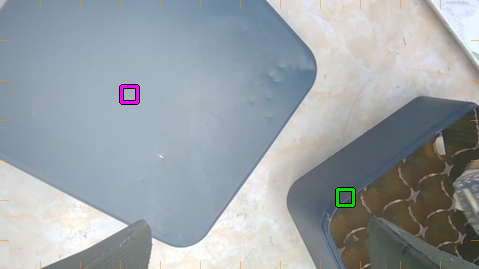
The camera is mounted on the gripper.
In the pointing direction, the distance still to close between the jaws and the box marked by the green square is 89mm.
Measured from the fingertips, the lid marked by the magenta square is 144mm away.
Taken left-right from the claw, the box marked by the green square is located 65mm right.
